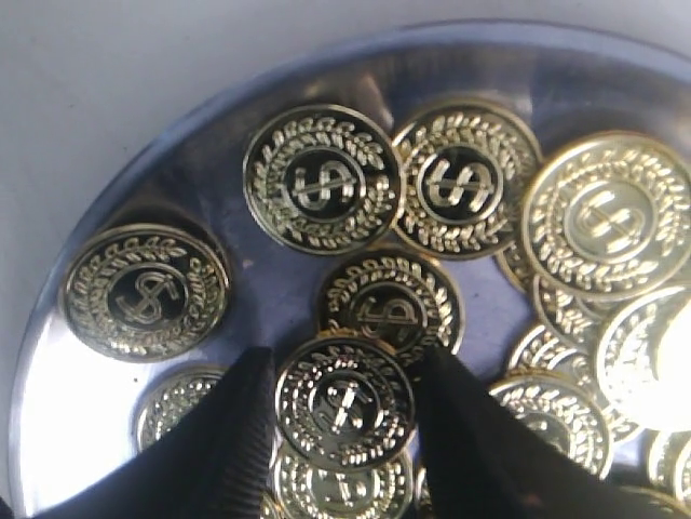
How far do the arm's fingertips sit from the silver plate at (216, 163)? 2.3 in
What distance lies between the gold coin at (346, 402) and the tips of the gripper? 0.3 in
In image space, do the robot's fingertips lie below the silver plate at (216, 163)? yes
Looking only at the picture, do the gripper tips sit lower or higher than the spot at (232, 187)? lower
